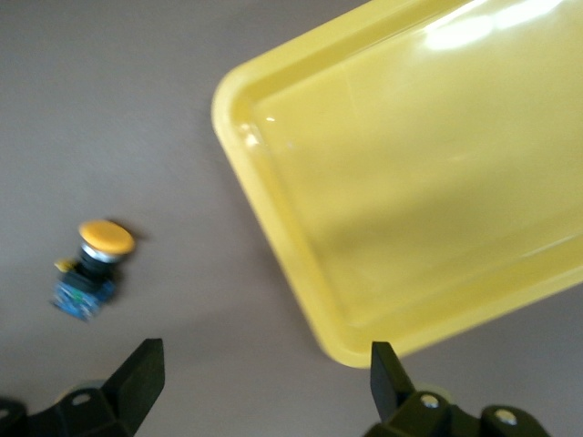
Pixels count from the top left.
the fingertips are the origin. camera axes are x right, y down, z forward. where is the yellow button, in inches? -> (-5.6, -1.8, 4.7)
